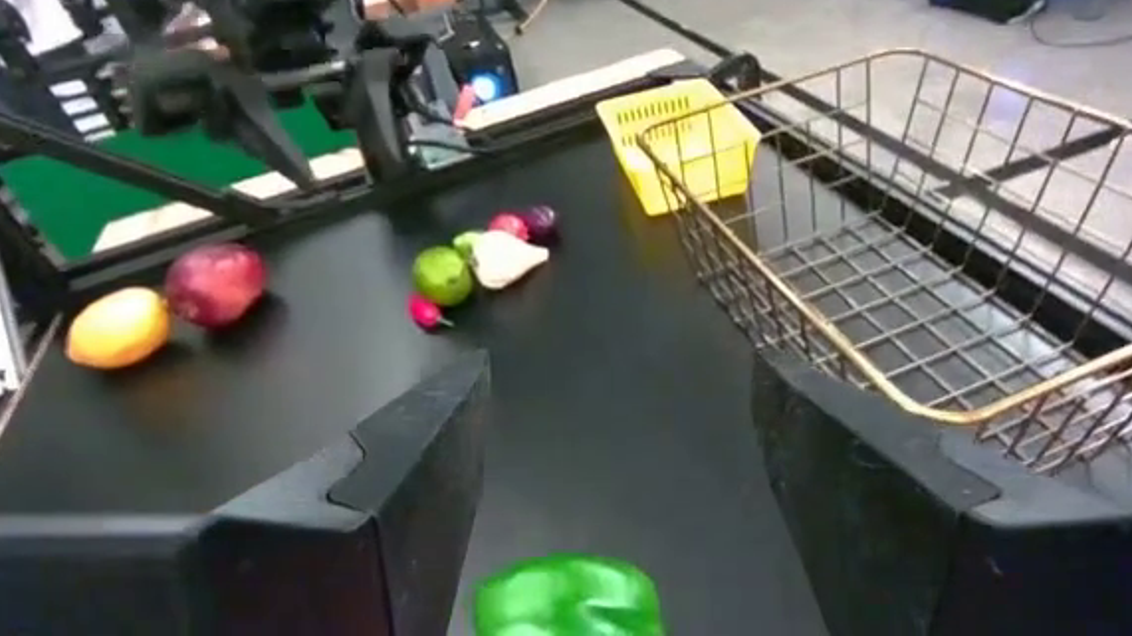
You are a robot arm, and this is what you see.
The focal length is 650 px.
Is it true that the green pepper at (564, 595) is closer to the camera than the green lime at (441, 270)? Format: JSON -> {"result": "yes"}
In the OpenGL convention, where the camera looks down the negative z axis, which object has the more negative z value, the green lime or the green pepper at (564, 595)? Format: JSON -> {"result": "the green lime"}
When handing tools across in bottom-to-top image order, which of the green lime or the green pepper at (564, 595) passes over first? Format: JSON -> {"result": "the green pepper"}
